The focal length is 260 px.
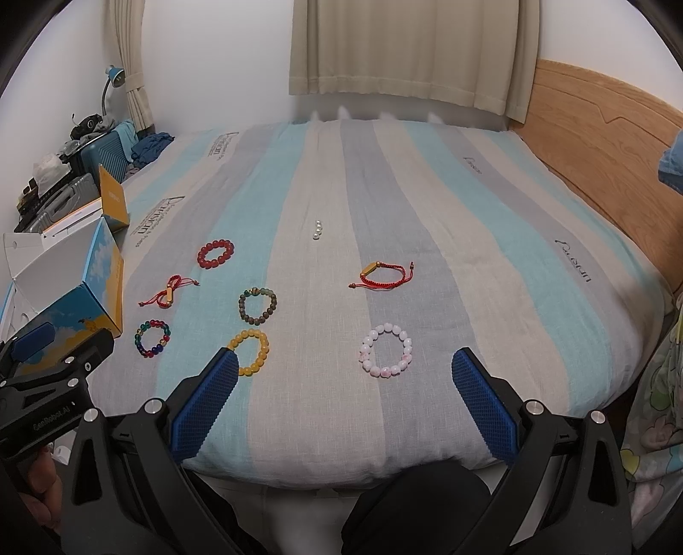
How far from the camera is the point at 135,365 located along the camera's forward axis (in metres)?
0.268

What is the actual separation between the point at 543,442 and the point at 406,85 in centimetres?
131.7

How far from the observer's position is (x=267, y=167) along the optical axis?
765 millimetres

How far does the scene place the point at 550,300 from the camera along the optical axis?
1.196 ft

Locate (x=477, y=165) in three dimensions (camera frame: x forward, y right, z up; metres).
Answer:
(0.845, 0.489, 0.428)

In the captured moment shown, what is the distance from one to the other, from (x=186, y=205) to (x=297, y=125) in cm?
73.8

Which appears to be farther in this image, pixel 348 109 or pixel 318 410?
pixel 348 109

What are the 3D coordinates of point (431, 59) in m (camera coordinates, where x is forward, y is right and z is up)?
(0.845, 0.380, 1.003)

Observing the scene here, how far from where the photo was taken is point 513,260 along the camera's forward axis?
0.439 meters

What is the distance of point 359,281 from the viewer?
396mm

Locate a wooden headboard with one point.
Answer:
(598, 141)

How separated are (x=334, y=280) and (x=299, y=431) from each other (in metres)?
0.223

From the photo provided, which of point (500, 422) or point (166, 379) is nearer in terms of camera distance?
point (500, 422)

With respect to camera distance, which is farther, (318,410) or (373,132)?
(373,132)

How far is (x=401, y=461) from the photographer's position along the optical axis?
0.763ft

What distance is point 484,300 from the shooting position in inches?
14.57

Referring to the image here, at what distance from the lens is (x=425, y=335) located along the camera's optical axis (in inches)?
12.96

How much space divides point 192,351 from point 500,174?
3.406 ft
